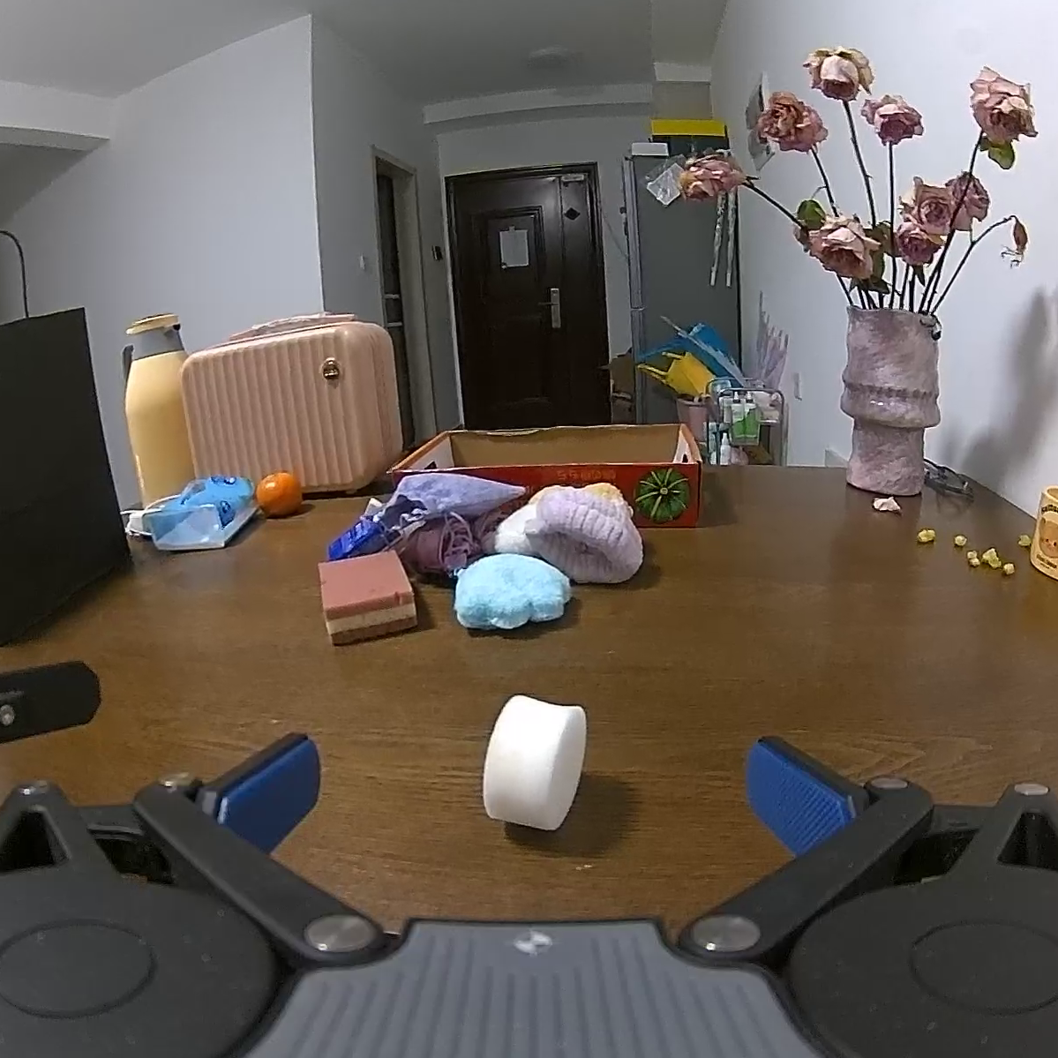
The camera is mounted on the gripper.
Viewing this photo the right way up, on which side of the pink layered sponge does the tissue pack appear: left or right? left
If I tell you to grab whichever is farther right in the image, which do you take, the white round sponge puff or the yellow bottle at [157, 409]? the white round sponge puff
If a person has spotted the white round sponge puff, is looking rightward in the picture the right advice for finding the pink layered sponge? no
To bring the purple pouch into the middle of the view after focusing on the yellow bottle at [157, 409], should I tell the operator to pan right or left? right
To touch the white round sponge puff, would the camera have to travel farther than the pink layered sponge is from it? no
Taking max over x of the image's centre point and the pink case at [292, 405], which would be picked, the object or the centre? the centre
